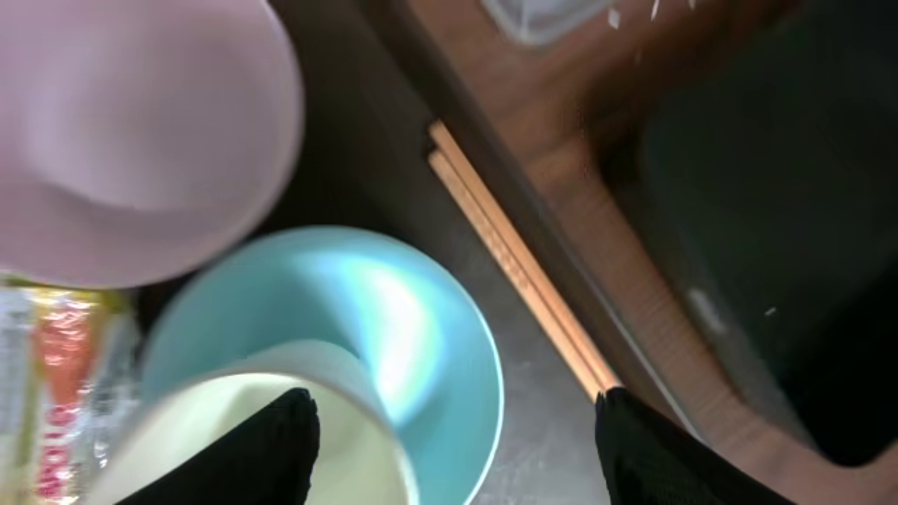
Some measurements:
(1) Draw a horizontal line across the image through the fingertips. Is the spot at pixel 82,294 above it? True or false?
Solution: true
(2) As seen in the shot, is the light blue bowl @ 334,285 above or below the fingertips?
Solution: above
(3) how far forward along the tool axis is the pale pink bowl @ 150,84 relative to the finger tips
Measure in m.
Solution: 0.129 meters
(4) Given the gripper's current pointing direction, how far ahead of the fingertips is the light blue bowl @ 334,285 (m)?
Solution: 0.083 meters
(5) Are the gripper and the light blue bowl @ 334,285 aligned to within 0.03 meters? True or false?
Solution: false
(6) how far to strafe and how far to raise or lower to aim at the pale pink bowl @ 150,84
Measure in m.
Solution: left 0.125 meters; up 0.053 meters
